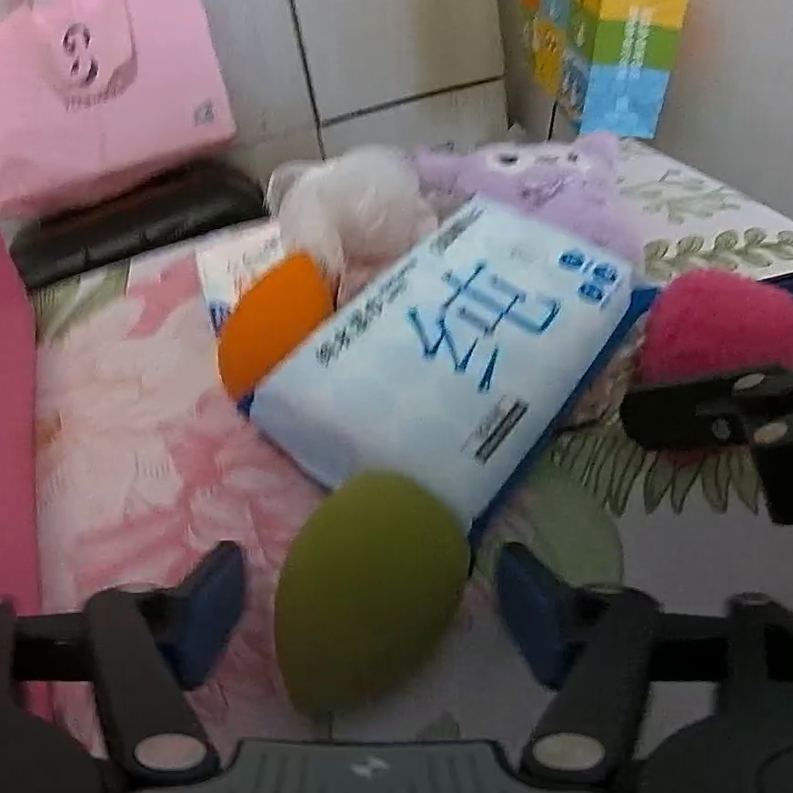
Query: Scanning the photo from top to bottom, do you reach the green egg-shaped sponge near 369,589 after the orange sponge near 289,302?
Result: yes
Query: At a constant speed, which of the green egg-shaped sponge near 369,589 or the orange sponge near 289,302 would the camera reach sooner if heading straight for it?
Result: the green egg-shaped sponge
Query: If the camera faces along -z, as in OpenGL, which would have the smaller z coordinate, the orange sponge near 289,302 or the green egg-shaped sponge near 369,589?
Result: the orange sponge
